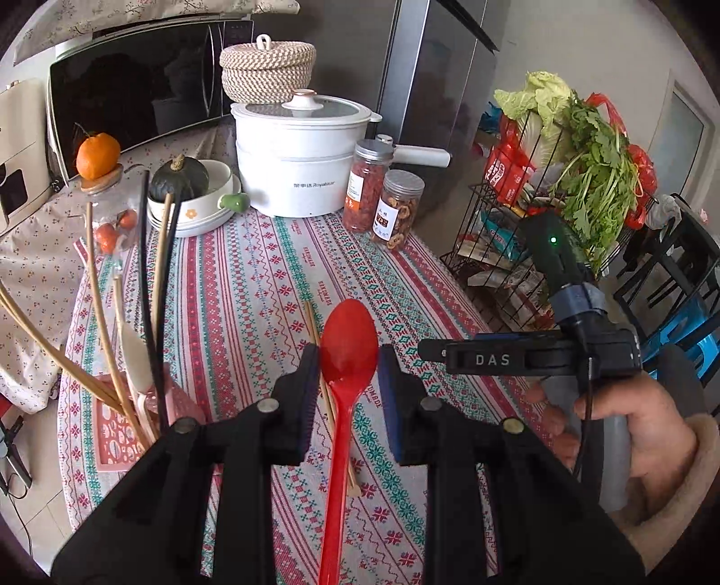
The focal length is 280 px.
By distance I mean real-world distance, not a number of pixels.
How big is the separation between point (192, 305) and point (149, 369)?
19.1cm

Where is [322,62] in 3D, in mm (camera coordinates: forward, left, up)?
(538, 64, 561)

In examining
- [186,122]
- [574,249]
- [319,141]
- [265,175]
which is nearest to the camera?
[574,249]

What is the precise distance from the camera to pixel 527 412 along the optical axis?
257 millimetres

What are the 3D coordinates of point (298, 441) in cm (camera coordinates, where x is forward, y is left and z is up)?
(6.7, 1.4, -4.4)

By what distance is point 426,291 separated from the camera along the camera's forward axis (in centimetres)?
38.4

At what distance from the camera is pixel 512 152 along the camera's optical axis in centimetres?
37.0

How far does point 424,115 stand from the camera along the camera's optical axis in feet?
1.933

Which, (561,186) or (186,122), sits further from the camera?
(186,122)

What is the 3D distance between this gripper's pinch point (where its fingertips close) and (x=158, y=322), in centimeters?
11.7

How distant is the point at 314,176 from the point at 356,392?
0.342 metres

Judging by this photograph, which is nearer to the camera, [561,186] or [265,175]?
[561,186]

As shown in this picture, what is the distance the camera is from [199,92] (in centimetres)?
42.0

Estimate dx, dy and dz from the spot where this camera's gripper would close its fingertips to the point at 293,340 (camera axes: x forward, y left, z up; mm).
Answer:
(176, 62, -30)

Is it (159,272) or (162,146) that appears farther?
(162,146)

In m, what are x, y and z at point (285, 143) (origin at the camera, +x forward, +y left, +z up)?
(0.339, 0.085, 0.192)

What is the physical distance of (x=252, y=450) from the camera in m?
0.059

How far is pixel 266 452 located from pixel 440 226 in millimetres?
1122

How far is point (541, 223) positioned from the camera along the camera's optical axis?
0.445ft

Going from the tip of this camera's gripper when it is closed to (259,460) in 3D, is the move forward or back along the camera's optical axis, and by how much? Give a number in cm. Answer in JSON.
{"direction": "back", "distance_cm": 7.4}

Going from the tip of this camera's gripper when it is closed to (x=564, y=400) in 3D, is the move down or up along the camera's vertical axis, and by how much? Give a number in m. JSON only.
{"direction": "down", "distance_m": 0.041}

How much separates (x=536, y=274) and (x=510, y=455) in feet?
1.546

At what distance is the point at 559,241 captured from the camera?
0.126 m

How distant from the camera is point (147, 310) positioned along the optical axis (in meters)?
0.129

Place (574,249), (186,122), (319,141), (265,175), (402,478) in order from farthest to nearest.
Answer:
(186,122)
(265,175)
(319,141)
(402,478)
(574,249)

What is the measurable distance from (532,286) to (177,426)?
20.91 inches

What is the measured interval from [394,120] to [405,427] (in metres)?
0.627
